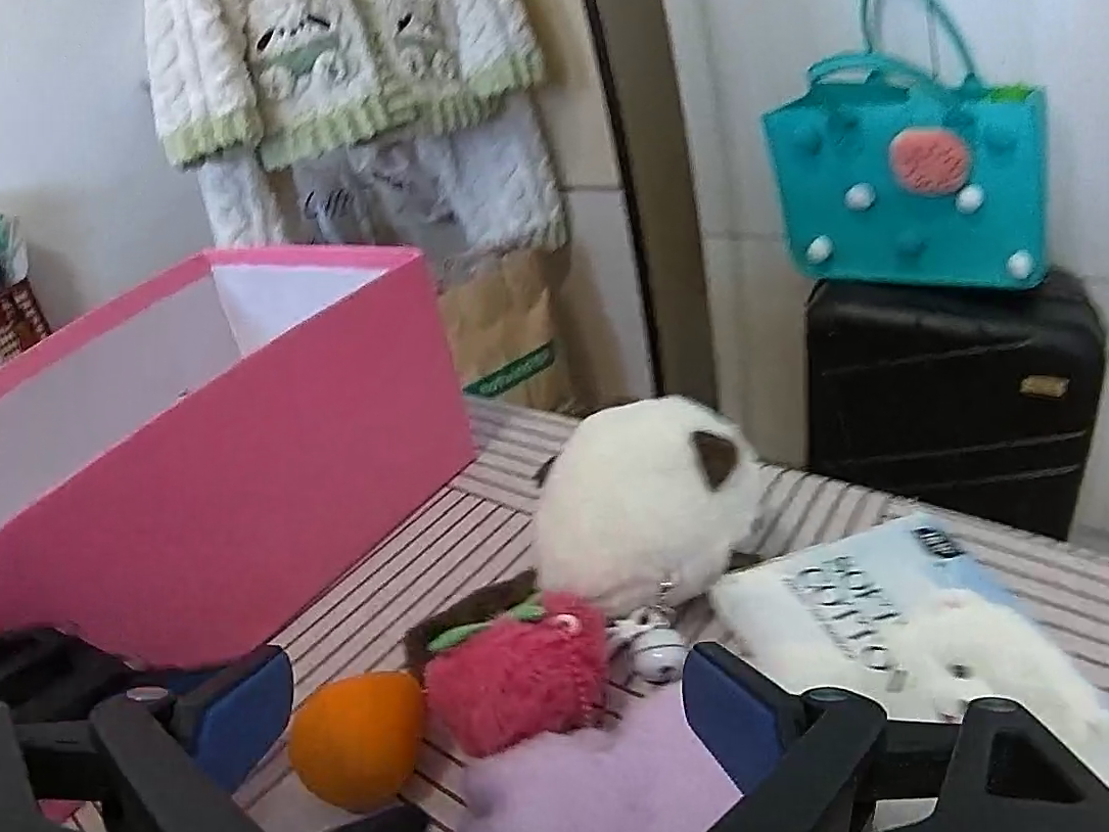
range the plush located at (650, 499) to the box located at (156, 484) = 16.7cm
the plush located at (650, 499) z distance from camera = 23.6cm
the plush located at (650, 499) physical width = 7.9cm
depth at the box located at (156, 484) = 25.0cm
